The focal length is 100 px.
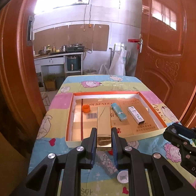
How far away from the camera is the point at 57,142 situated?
0.22 meters

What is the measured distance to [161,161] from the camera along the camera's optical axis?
1.92 inches

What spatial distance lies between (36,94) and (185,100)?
811 millimetres

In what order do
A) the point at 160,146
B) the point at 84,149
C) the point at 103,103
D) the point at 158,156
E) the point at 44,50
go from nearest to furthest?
the point at 158,156 < the point at 84,149 < the point at 160,146 < the point at 103,103 < the point at 44,50

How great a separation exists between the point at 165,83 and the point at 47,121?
0.84 metres

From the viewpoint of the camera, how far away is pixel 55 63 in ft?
5.09

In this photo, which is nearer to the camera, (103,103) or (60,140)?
(60,140)

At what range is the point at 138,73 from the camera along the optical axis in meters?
1.08

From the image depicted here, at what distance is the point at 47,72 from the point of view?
1.82 meters

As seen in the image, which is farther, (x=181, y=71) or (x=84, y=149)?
(x=181, y=71)

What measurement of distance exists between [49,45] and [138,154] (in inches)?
95.41

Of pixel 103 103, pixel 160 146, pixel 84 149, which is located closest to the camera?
pixel 84 149

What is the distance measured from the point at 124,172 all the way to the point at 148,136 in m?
0.13

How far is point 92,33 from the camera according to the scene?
1749mm

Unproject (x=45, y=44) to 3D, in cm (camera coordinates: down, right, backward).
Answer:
(-128.7, -124.6, -172.5)

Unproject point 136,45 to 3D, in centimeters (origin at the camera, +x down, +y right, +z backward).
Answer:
(-107.6, 74.2, -159.8)

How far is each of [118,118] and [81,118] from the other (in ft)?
0.40

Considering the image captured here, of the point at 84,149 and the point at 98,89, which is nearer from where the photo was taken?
the point at 84,149

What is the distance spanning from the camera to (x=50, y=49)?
174.8 cm

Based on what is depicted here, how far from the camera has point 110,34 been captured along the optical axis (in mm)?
1788

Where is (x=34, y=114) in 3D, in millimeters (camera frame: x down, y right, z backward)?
(47, -203, -250)

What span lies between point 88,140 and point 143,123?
256mm

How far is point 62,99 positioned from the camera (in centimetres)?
39.7
